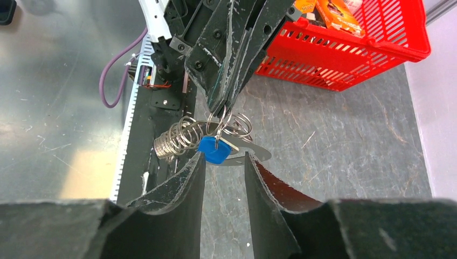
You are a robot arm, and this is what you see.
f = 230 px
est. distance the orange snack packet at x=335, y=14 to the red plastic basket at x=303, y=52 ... 151 mm
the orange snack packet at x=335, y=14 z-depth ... 560 mm
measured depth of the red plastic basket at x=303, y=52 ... 515 mm
